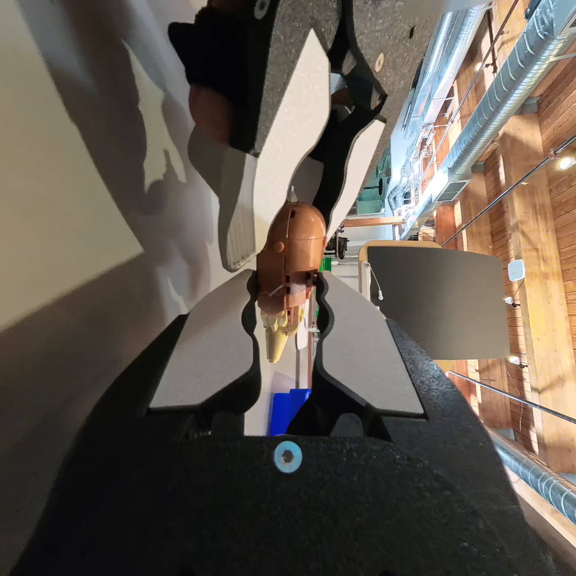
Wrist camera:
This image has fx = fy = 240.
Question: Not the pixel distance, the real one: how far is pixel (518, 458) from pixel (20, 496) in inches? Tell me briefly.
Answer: Best guess: 152.7 inches.

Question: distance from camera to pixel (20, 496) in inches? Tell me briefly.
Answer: About 3.0 inches from the camera.

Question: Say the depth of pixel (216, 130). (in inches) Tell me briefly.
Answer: 3.7 inches or so.

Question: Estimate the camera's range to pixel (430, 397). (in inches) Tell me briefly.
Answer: The camera is 2.6 inches from pixel (430, 397).

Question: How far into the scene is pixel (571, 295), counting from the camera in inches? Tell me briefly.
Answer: 108.4 inches from the camera.

